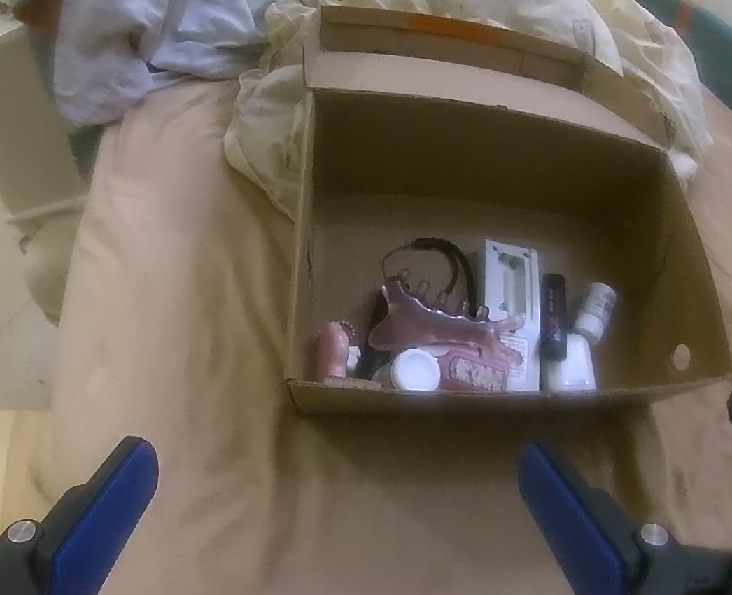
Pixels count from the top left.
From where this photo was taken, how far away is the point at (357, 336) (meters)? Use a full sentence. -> In camera coordinates, the point at (357, 336) has a depth of 0.287 m.
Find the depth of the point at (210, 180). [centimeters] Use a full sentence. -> The camera is separated from the point at (210, 180) by 36.7 cm.
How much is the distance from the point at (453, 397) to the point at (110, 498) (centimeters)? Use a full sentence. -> The point at (453, 397) and the point at (110, 498) are 15.0 cm apart.
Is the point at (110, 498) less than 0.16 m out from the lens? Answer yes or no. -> yes
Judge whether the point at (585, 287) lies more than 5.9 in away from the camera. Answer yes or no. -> yes
